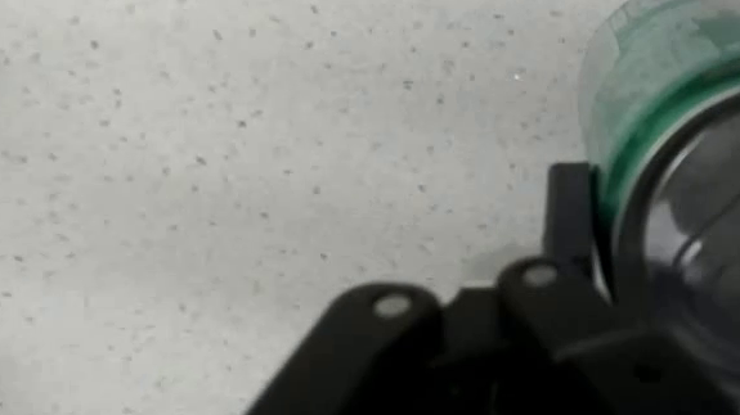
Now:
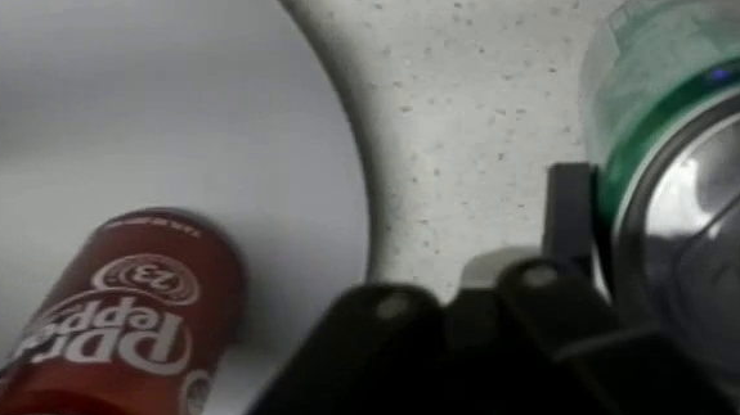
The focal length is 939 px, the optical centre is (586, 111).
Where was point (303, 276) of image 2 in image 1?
out of view
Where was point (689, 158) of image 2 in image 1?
moved
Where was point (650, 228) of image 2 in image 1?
moved
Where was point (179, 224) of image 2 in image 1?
out of view
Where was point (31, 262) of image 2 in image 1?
out of view
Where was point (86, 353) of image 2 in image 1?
out of view
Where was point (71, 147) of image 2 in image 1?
out of view
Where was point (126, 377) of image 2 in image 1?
out of view
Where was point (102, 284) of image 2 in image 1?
out of view
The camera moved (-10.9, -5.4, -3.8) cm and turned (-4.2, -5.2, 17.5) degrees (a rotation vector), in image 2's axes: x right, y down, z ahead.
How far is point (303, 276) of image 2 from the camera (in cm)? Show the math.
In image 1: out of view, so can't triangulate
Depth by eye ≈ 33.9 cm
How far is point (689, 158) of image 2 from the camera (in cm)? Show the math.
In image 1: it moved, so can't triangulate
Depth by eye ≈ 14.5 cm
